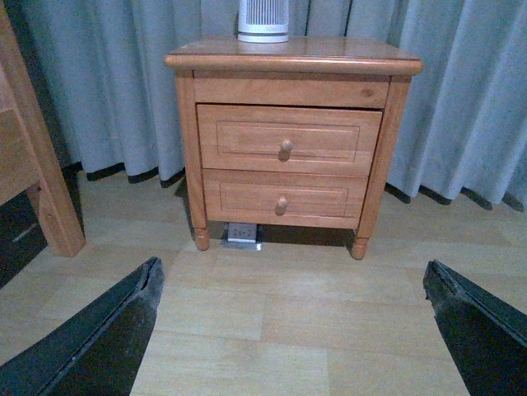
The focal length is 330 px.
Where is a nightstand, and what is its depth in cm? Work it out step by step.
Pixel: (290, 124)
Endpoints: (182, 138), (393, 150)
Size in pixels = √((393 - 182)² + (150 - 138)²) = 211 px
True size ≈ 42.4 cm
Depth = focal length · true size / size in pixels = 330 · 42.4 / 211 = 66.3 cm
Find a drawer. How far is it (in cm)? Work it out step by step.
Pixel: (244, 138)
Endpoints: (199, 135), (375, 144)
Size in pixels = √((375 - 199)² + (144 - 135)²) = 176 px
True size ≈ 35.8 cm
Depth = focal length · true size / size in pixels = 330 · 35.8 / 176 = 67.1 cm
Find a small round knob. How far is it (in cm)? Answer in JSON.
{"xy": [286, 146], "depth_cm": 66.8}
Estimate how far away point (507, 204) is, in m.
1.10
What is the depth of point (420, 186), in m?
1.17
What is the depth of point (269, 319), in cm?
69.1
